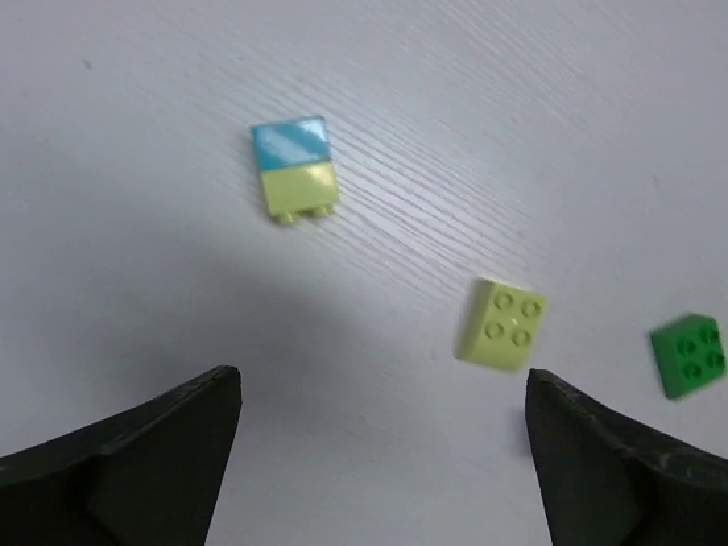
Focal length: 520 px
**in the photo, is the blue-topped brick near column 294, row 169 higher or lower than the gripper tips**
Higher

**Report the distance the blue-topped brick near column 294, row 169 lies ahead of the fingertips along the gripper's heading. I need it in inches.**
Approximately 4.4 inches

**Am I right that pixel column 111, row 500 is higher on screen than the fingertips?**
No

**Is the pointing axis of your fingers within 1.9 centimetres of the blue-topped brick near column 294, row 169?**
No

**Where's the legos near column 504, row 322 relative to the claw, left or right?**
Right

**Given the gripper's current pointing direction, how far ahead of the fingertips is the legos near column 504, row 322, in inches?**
Approximately 3.6 inches

